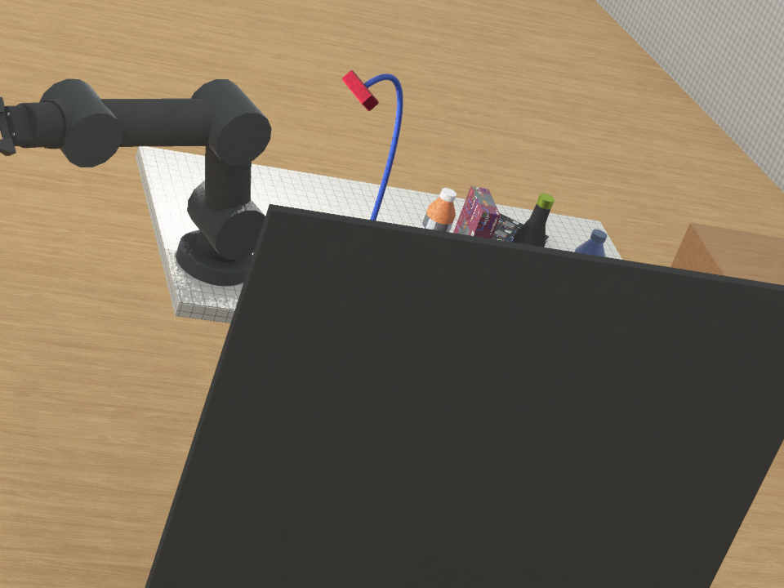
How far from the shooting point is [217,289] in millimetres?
3602

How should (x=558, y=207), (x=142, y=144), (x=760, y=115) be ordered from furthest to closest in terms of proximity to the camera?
(x=760, y=115), (x=558, y=207), (x=142, y=144)

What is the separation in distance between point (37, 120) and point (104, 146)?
14.4cm

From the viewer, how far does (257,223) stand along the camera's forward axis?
3.582 m

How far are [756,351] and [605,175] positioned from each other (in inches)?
133.35

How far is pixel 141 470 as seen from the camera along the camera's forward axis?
461.7 centimetres

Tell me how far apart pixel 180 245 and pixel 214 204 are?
11.9cm

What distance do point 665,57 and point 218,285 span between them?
4.471 metres

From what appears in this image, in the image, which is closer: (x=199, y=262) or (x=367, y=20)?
(x=199, y=262)

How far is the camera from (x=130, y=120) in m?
3.387

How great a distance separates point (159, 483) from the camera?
180.97 inches

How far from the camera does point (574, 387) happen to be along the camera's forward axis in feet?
11.111

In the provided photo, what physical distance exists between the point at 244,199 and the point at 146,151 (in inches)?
18.44

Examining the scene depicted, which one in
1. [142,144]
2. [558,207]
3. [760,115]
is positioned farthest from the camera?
[760,115]

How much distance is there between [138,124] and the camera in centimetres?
339.2

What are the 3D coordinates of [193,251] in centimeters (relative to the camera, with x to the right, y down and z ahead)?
(-35.3, -7.5, 361.7)

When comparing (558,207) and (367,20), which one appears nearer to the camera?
(558,207)

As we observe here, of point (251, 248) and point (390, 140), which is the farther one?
point (390, 140)

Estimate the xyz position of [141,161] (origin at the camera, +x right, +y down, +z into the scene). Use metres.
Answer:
(-0.485, -0.257, 3.930)

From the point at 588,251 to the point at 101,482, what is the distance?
4.307 ft

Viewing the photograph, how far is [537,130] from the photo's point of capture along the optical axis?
6.929 meters

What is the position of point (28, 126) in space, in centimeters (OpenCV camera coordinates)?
(-58.7, -27.0, 328.3)

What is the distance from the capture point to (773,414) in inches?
138.75
